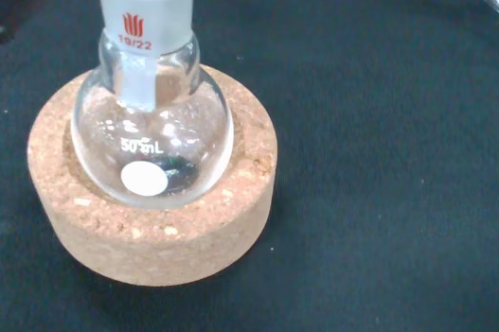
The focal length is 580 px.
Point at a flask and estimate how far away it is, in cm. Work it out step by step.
Pixel: (151, 122)
Opposite edges: (75, 103), (226, 103)
Apparent span = 226 − 75 = 151 px
Actual span ≈ 4.1 cm
Depth = focal length × actual span ÷ apparent span = 580 × 4.1 ÷ 151 = 15.7 cm
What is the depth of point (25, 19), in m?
0.24
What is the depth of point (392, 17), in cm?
26.7
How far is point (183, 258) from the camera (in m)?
0.16
